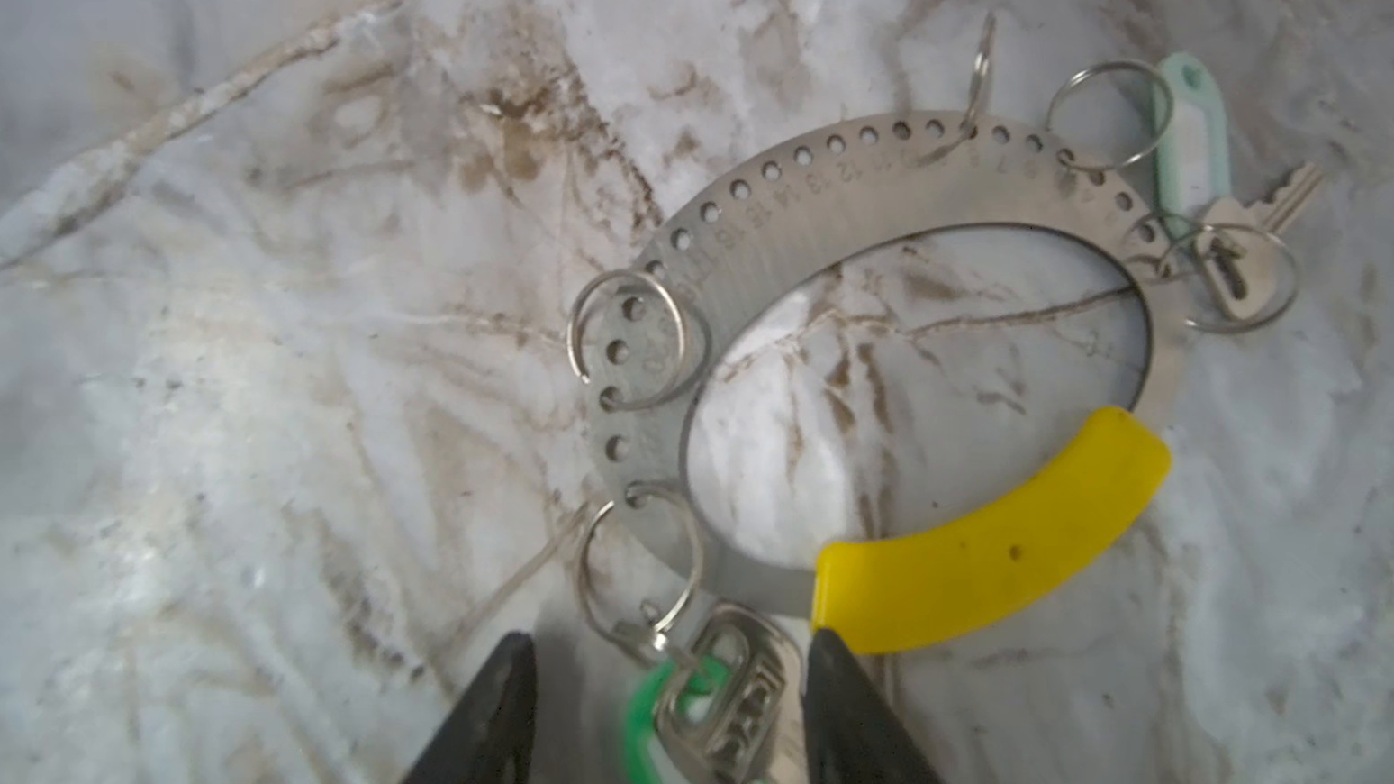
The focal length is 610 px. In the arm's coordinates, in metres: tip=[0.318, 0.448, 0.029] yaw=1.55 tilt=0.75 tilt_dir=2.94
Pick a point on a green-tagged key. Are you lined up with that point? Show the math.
Green-tagged key: at (721, 712)
Spot straight below the gripper: (653, 648)
Offset right in the image ≈ 0.011 m
Offset up in the image ≈ -0.009 m
Image right, in the arm's axes = (cos(yaw), sin(yaw)) = (cos(1.55), sin(1.55)) = (0.021, 1.000)
Image up, in the arm's axes = (-sin(yaw), cos(yaw)) = (-1.000, 0.021)
Move = offset right × image right + offset up × image up = 0.011 × (0.021, 1.000) + (-0.009) × (-1.000, 0.021) = (0.009, 0.011) m
Goal = tip + move = (0.318, 0.448) + (0.009, 0.011) = (0.327, 0.459) m
Length of the move = √(0.009² + 0.011²) = 0.014 m
Lined up (within 0.02 m)? 0.014 < 0.02, so yes
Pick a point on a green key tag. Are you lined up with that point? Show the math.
Green key tag: at (649, 757)
Spot straight below the gripper: (653, 648)
Offset right in the image ≈ -0.001 m
Offset up in the image ≈ -0.014 m
Image right, in the arm's axes = (cos(yaw), sin(yaw)) = (cos(1.55), sin(1.55)) = (0.021, 1.000)
Image up, in the arm's axes = (-sin(yaw), cos(yaw)) = (-1.000, 0.021)
Move = offset right × image right + offset up × image up = -0.001 × (0.021, 1.000) + (-0.014) × (-1.000, 0.021) = (0.014, -0.001) m
Goal = tip + move = (0.318, 0.448) + (0.014, -0.001) = (0.332, 0.447) m
Length of the move = √(0.014² + (-0.001)²) = 0.014 m
Lined up (within 0.02 m)? 0.014 < 0.02, so yes
